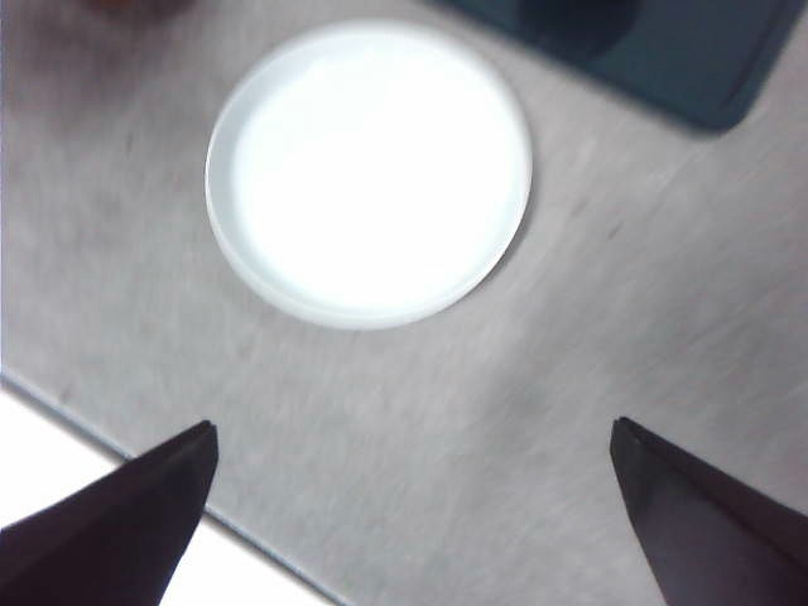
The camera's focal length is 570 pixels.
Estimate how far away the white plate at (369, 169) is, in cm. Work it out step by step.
True size ~ 18.6 cm
Edges: (206, 174), (530, 174)
Size in the image = 530 - 206 = 324 px
Distance from the camera = focal length * true size / size in the image = 570 * 18.6 / 324 = 32.7 cm
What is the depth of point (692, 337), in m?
0.319
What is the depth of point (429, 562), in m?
0.299
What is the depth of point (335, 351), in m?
0.324
